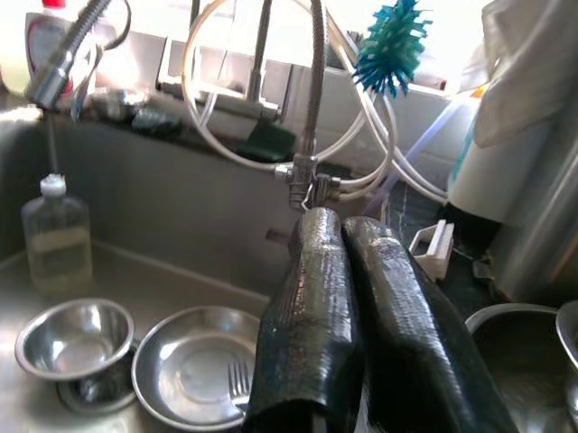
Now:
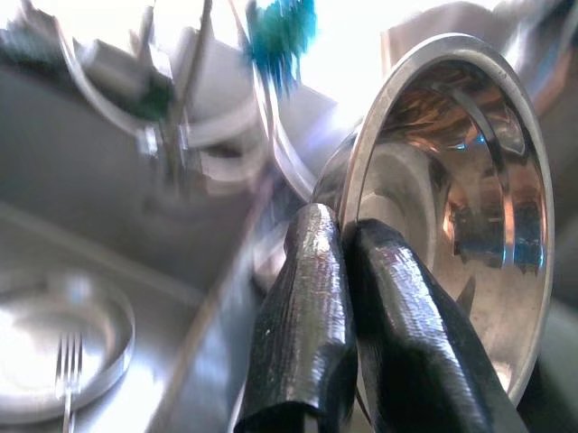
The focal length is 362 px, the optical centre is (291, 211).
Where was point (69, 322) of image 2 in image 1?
[222, 351]
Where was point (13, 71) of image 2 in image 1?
[149, 139]
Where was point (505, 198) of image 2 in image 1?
out of view
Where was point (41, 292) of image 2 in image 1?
[195, 326]
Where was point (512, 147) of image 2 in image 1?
out of view
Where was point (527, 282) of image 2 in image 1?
out of view
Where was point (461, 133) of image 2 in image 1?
out of view
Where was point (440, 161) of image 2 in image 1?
out of view
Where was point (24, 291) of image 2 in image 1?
[181, 327]
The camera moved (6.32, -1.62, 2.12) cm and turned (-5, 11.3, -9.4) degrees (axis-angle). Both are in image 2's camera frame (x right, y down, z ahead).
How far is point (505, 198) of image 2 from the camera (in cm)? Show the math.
Same point in image 1: out of view, so can't triangulate
Depth by eye ≈ 16.7 cm
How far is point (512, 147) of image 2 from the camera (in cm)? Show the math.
Same point in image 1: out of view, so can't triangulate
Depth by eye ≈ 15.7 cm
